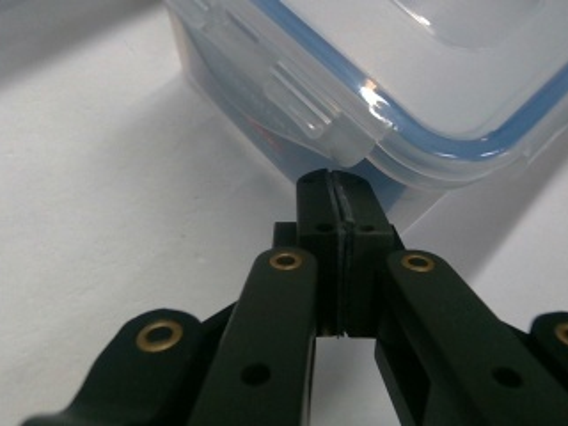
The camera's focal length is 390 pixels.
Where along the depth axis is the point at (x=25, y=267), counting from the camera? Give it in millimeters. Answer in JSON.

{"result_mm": 123}

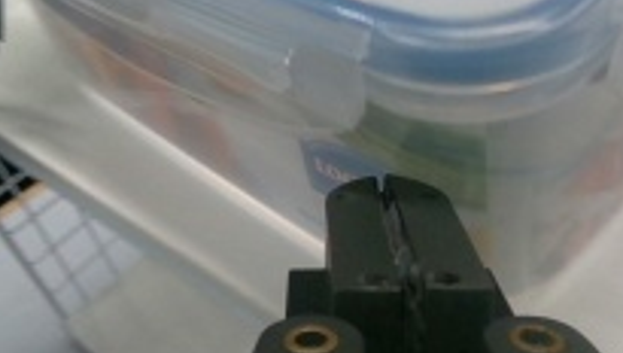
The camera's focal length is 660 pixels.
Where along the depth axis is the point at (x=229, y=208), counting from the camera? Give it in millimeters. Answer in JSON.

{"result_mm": 191}

